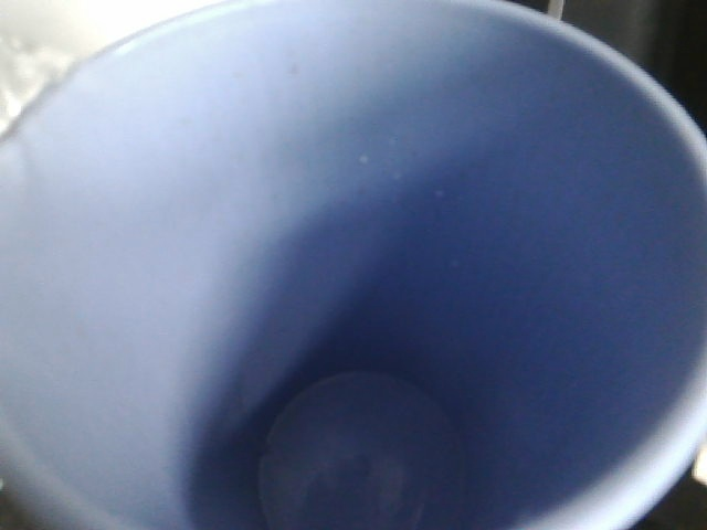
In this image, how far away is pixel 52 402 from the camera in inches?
2.58

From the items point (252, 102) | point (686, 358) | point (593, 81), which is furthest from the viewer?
point (252, 102)

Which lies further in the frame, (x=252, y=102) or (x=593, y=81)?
(x=252, y=102)

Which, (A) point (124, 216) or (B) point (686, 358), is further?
(A) point (124, 216)

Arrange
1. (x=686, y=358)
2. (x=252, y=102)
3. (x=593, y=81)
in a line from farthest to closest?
(x=252, y=102) > (x=593, y=81) > (x=686, y=358)

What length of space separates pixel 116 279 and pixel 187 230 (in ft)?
0.059

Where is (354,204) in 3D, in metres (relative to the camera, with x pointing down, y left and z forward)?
(-0.011, 0.001, 0.118)

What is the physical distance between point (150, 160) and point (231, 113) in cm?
1.7

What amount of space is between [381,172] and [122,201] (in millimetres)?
50

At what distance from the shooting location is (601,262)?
0.084 meters

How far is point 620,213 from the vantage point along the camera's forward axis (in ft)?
0.262

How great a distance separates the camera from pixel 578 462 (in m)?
0.069

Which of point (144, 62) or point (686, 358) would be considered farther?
point (144, 62)

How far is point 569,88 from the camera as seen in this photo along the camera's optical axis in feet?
0.278

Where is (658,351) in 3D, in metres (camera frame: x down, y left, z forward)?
(0.012, -0.036, 0.065)

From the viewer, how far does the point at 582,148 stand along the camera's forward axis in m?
0.085

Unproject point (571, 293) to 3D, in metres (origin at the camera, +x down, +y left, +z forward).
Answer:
(0.007, -0.036, 0.092)

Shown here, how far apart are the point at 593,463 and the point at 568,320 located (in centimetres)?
3.5

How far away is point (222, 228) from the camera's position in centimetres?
11.1

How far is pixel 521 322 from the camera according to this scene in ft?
0.357

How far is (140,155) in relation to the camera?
0.094 metres

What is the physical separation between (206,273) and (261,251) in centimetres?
1.3
